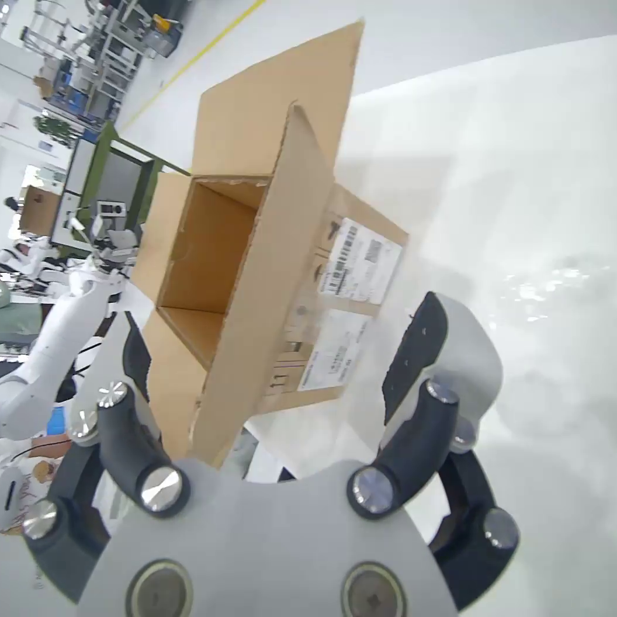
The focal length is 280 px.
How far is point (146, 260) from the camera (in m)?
0.539
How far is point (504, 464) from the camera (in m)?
0.239
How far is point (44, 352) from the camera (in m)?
0.562
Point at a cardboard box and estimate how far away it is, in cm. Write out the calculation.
Location: (40, 206)
Endpoints: (33, 233), (44, 190)
Size in pixels = sqrt((44 - 33)^2 + (233 - 190)^2) = 44 px
Real size: about 28.4 cm
Depth = focal length * real size / size in pixels = 280 * 28.4 / 44 = 180.7 cm
